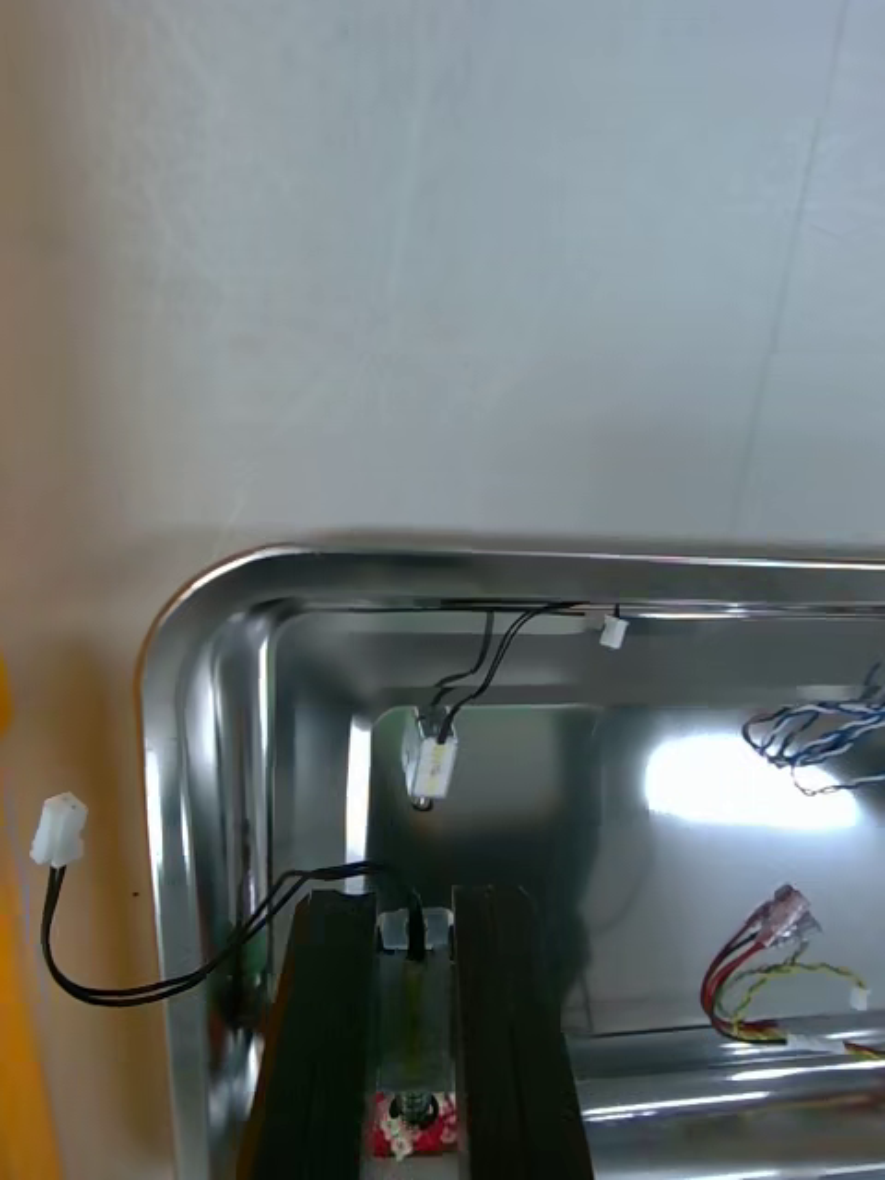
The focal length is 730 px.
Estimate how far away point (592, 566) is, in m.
0.17
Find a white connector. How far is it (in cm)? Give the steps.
Pixel: (59, 834)
Edges: (40, 827), (80, 833)
Apparent span = √((80 - 40)² + (833 - 827)²) = 40 px
Actual span ≈ 1.1 cm
Distance = focal length · actual span / apparent span = 730 · 1.1 / 40 = 20.1 cm
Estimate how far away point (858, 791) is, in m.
0.25
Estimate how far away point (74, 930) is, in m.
0.23
